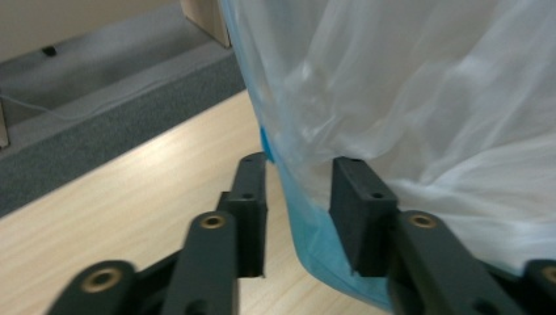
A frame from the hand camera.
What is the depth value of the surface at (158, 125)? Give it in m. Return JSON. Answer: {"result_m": 1.267}
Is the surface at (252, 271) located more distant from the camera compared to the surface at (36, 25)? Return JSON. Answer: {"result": false}
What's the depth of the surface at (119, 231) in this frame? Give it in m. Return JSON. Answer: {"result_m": 0.268}
